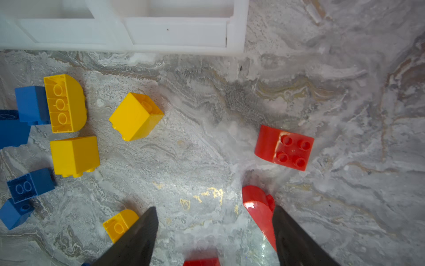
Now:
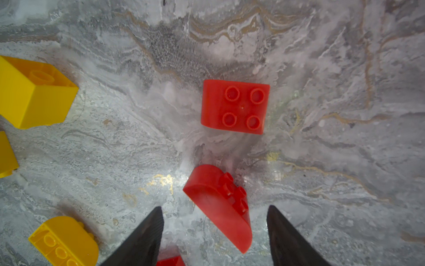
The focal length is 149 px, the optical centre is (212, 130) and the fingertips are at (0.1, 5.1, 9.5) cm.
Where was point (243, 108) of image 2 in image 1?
[293, 151]
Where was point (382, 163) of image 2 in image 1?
[391, 204]
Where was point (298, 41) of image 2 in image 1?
[334, 108]
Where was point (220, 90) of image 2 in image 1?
[278, 136]
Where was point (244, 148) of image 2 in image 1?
[285, 177]
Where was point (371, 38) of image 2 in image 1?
[386, 114]
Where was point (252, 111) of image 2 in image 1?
[300, 155]
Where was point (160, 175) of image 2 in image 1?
[214, 188]
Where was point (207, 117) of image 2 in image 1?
[263, 152]
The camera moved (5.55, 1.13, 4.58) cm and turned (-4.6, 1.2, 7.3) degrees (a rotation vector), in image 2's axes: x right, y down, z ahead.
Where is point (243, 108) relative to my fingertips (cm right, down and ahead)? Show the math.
Same point in image 1: (293, 151)
Lens distortion: small
With the camera's turn undone = (293, 151) rotated by (4.6, -1.2, -7.3) degrees = (290, 129)
Shift in x = 290 - 243 = 47 px
Pixels from centre = 290 - 212 = 78 px
Depth = (focal length × move right - pixels from centre × move ahead) / shift = (149 × 5.55 - 78 × 4.58) / 47 = (826.95 - 357.24) / 47 = 469.71 / 47 = 10.0 cm
Right of the camera = (x - centre x) × depth / focal length = (243 - 212) × 10.0 / 149 = 2.1 cm
Down from the camera = (y - centre y) × depth / focal length = (108 - 130) × 10.0 / 149 = -1.5 cm
From the fingertips = (right, down, depth) - fingertips = (2.1, -1.5, 10.0) - (0.1, 5.1, 9.5) = (2.0, -6.6, 0.5) cm
If I closed now, would that point be between the fingertips? no
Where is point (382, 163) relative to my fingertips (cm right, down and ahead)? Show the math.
Same point in image 1: (391, 204)
Lens distortion: small
With the camera's turn undone = (391, 204) rotated by (4.6, -1.2, -7.3) degrees = (385, 167)
Shift in y = 167 - 163 = 4 px, too small to triangulate
Estimated depth ≈ 11.6 cm
Right of the camera ≈ 13.3 cm
Down from the camera ≈ 2.4 cm
From the fingertips = (right, down, depth) - fingertips = (13.3, 2.4, 11.6) - (0.1, 5.1, 9.5) = (13.2, -2.7, 2.1) cm
If I closed now, would that point be between the fingertips? no
